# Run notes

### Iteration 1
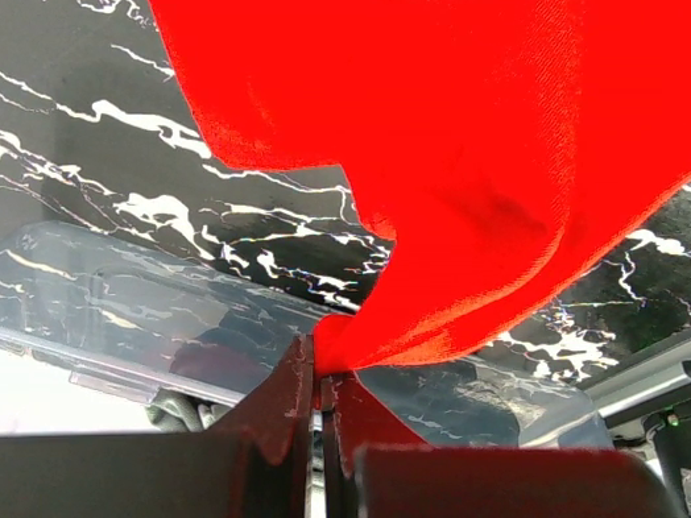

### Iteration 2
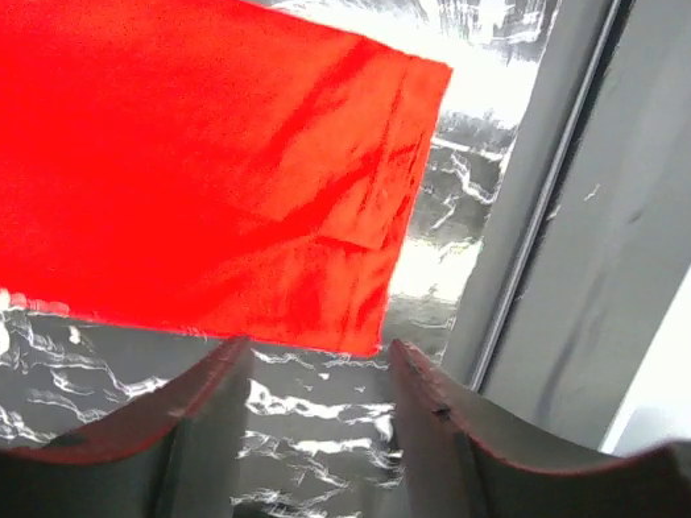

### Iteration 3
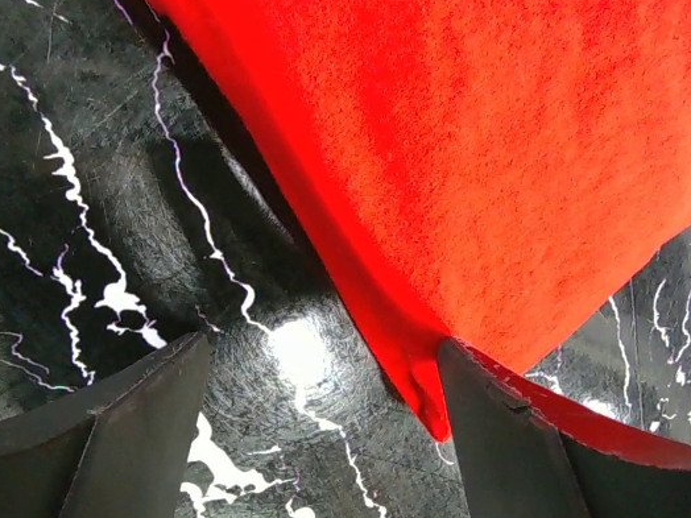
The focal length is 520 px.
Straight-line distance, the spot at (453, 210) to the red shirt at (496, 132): 25 mm.
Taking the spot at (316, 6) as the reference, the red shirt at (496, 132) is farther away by 30 mm.
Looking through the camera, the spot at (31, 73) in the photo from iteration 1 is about 209 mm away.
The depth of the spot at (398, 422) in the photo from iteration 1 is 85 mm.
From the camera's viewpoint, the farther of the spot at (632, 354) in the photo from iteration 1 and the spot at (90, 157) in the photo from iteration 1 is the spot at (632, 354) in the photo from iteration 1.
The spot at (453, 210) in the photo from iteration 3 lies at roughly 147 mm from the camera.
